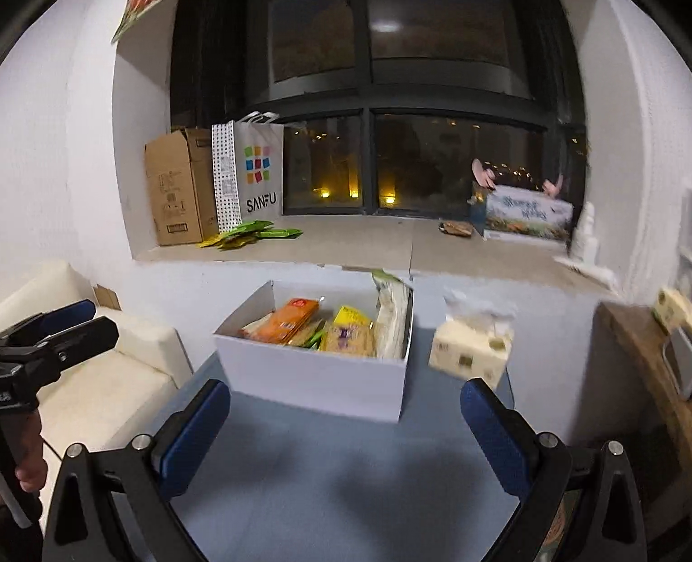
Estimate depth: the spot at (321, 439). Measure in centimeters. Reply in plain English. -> Roughly 34.2 centimetres.
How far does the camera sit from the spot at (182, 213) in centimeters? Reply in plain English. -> 80.7 centimetres, roughly.
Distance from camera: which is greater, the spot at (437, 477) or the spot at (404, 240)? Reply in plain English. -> The more distant is the spot at (404, 240).
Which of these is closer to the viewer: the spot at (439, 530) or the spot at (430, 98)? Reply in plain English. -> I'd say the spot at (439, 530).
